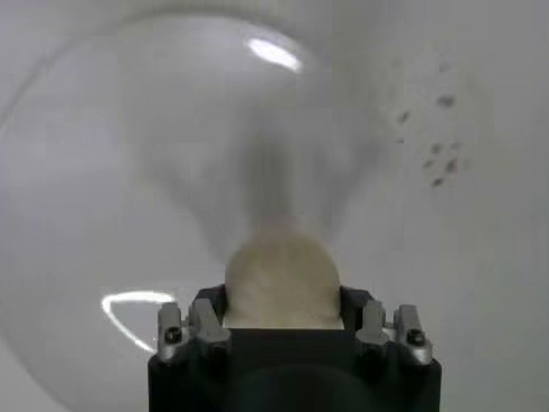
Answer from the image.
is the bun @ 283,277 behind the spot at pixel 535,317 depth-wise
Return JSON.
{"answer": false}
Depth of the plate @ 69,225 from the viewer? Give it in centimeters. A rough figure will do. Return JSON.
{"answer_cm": 28}
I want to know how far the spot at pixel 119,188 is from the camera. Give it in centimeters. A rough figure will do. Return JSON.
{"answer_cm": 28}
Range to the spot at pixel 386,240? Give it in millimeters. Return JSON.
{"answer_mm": 316}
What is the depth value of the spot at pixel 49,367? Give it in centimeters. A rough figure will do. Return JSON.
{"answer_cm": 28}
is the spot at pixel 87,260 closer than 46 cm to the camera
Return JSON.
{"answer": true}
